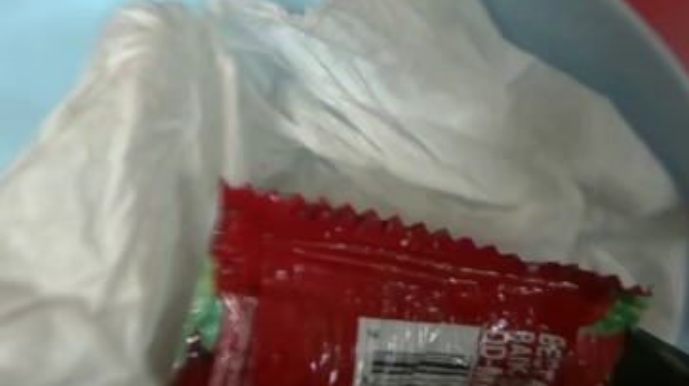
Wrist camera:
distance from point (x=136, y=40) to the red sauce packet at (x=400, y=354) (centimetres)? Return JSON.
Answer:
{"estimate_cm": 5.3}
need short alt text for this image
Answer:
Red wrapper by crumpled white material
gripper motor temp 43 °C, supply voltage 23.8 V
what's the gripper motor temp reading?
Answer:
43 °C
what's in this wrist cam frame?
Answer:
A shiny red wrapper with a zigzag edge, green patches and a white barcode label lies against crumpled whitish tissue-like material, with pale blue surfaces behind it.
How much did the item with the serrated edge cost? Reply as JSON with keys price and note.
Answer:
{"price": null, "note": "can't tell the cost from the photo"}
